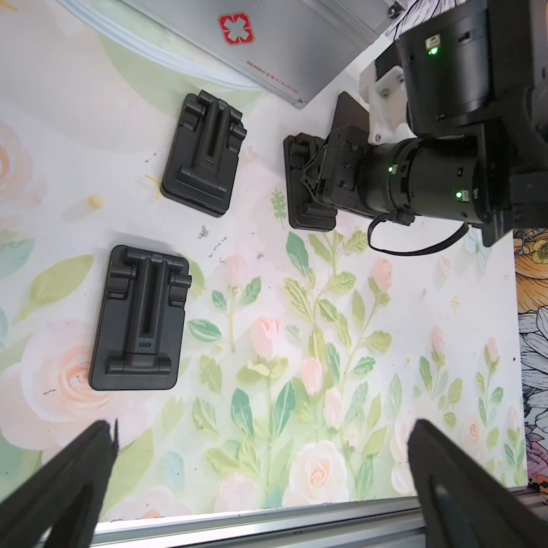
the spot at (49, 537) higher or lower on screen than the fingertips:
lower
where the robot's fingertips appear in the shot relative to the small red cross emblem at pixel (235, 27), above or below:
below
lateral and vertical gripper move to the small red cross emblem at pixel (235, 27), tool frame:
left 3.0 centimetres, up 15.1 centimetres
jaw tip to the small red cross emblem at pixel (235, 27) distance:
36.5 centimetres
